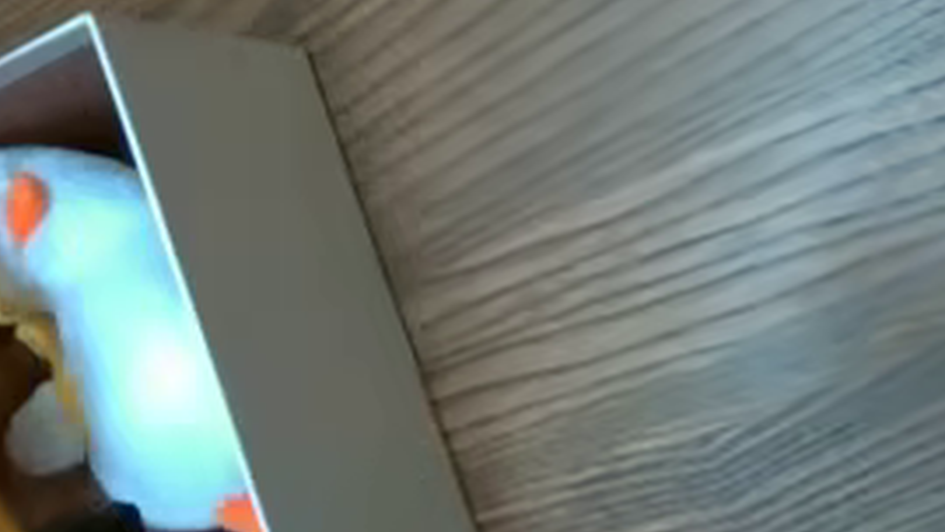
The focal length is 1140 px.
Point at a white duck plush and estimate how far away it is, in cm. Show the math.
Pixel: (57, 211)
Endpoints: (46, 147), (141, 516)
Size in the image = √((141 - 46)² + (516 - 147)²) = 381 px
Actual size ≈ 10.6 cm
Depth = focal length · actual size / size in the image = 1140 · 10.6 / 381 = 31.7 cm
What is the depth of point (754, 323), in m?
0.316
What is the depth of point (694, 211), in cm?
32.2
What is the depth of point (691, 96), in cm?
32.3
